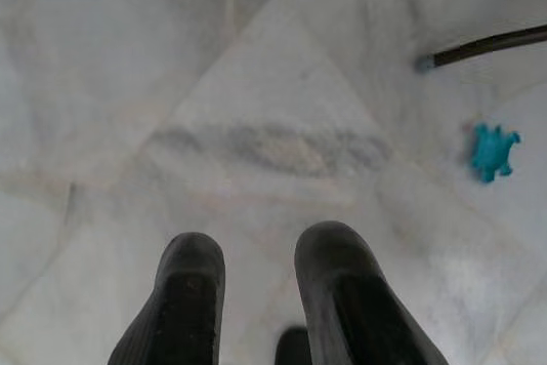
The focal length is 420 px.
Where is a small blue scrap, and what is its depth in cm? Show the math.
Position in the image: (493, 145)
Endpoints: (491, 181), (498, 126)
Apparent size = √((498 - 491)² + (181 - 126)²) = 55 px
Physical size ≈ 8.8 cm
Distance from the camera = focal length · physical size / apparent size = 420 · 8.8 / 55 = 67.2 cm
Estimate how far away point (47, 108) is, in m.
0.680
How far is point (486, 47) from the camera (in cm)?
59.4
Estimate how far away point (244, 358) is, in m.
0.636
